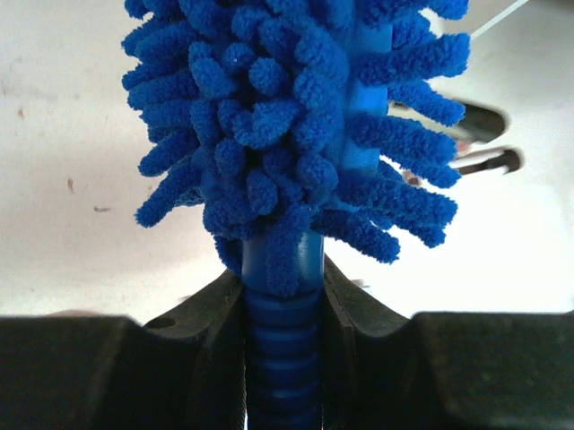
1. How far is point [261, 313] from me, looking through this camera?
9.6 cm
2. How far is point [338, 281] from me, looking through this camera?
10.6 cm
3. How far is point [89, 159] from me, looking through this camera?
26.9 cm
